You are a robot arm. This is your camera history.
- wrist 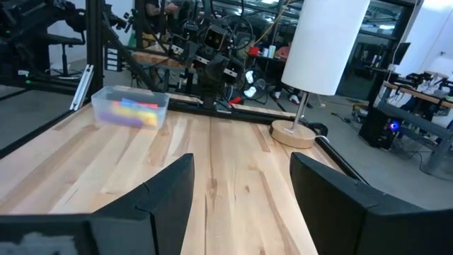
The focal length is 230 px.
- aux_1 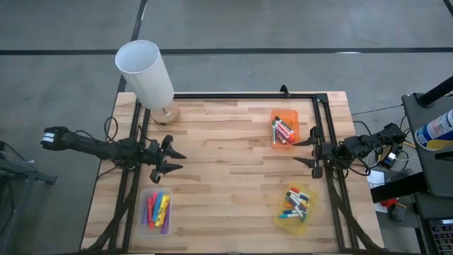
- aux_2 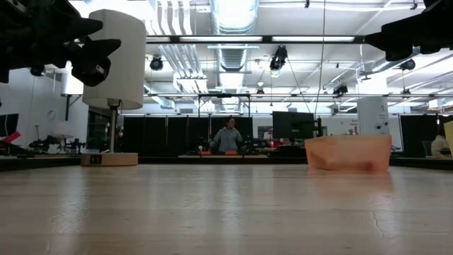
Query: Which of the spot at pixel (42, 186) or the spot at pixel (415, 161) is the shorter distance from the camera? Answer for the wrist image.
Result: The spot at pixel (42, 186).
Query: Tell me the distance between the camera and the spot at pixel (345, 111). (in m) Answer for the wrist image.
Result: 4.621 m.
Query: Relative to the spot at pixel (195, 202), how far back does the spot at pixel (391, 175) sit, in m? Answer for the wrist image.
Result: 2.163 m.
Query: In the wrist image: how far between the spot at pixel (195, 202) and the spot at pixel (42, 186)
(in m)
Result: 0.243 m.
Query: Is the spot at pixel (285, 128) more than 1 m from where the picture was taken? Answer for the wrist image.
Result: No.
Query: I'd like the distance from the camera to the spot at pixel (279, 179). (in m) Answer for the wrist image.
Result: 0.507 m.
